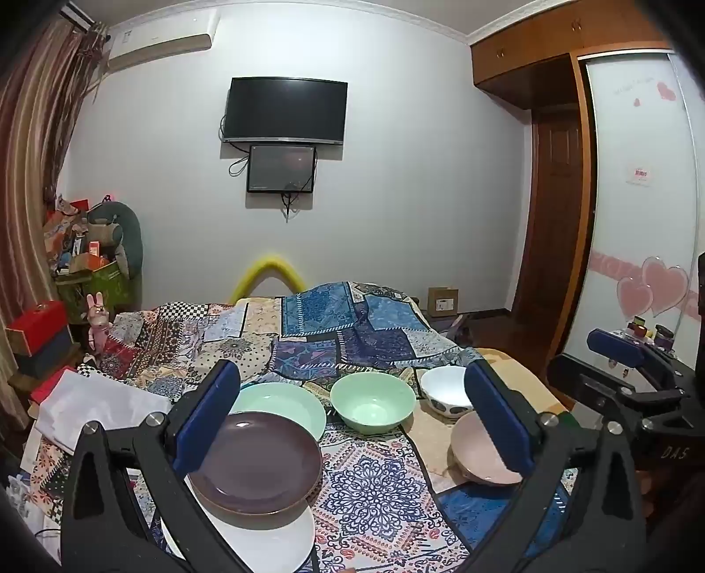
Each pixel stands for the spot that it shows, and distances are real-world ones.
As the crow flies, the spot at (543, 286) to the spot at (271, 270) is 7.0 feet.
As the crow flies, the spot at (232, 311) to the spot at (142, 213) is 3.7 feet.
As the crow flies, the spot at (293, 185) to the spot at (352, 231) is 1.6 feet.
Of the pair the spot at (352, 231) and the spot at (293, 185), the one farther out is the spot at (352, 231).
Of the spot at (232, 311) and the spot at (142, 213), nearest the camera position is the spot at (232, 311).
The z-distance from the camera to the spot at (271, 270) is 5.4 feet.
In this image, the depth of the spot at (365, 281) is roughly 6.1 feet.
